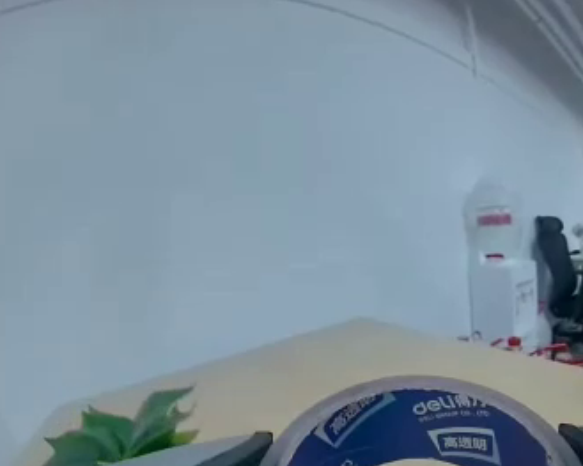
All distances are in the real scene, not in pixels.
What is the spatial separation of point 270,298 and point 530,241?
1.908 metres

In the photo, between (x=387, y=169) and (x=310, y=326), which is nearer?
(x=310, y=326)

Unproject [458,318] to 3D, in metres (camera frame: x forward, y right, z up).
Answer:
(1.195, 0.877, -0.442)

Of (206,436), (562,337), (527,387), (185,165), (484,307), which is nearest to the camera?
(527,387)

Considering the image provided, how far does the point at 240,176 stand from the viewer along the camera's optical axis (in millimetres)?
997

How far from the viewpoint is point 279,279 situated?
0.986 metres

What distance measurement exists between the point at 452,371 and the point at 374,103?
3.863 feet

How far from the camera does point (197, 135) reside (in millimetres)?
974

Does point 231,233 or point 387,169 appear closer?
point 231,233

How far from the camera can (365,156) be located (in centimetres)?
113.9

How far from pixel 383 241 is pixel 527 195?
4.653ft

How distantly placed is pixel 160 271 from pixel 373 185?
0.853m

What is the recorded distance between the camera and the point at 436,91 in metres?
1.312

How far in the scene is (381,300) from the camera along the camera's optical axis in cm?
108.2

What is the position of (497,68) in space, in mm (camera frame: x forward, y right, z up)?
(1548, 1350, 1362)

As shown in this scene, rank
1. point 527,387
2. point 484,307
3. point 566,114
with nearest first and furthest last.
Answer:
point 527,387 → point 484,307 → point 566,114

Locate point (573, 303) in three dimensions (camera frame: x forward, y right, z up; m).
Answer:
(1.140, 1.948, -0.405)

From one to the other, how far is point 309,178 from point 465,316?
43.30 inches

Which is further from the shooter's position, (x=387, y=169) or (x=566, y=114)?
(x=566, y=114)

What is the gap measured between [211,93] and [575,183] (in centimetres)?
331.1

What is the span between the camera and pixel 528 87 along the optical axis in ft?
5.568

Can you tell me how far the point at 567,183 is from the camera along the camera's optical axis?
179.1 centimetres

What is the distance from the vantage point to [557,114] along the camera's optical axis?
1.859 m
